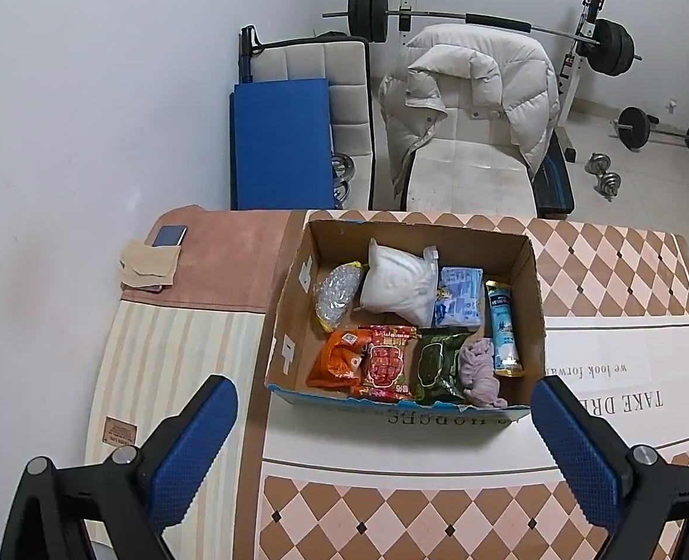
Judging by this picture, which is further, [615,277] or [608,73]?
[608,73]

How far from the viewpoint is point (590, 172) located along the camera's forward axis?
1593 millimetres

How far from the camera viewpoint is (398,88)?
1.042m

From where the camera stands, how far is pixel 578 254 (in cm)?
56.1

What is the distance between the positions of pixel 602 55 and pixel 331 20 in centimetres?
147.6

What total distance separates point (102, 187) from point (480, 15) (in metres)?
1.761

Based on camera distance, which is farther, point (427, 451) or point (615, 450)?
point (427, 451)

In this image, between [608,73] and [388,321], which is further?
[608,73]

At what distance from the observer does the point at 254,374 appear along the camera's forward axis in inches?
20.64

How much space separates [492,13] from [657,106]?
146.1cm

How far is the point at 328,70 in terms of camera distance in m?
0.958

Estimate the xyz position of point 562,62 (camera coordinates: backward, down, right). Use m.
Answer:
(-1.624, -1.360, 1.308)

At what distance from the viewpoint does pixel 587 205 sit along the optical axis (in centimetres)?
147.9

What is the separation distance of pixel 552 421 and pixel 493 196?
41.74 inches

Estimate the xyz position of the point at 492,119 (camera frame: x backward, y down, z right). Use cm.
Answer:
(-106.7, -55.1, 49.2)

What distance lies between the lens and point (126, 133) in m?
0.568

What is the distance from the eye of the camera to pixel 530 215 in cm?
97.0

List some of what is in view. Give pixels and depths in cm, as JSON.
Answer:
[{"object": "tall can", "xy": [504, 331], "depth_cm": 46.3}, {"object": "blue tissue pack", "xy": [459, 300], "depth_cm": 50.2}, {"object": "tablecloth", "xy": [438, 520], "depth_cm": 38.8}, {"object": "crumpled lilac cloth", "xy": [480, 370], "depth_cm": 43.9}, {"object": "white stuffed bag", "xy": [398, 279], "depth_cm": 49.4}, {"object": "dark green packet", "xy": [438, 365], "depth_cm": 44.0}]
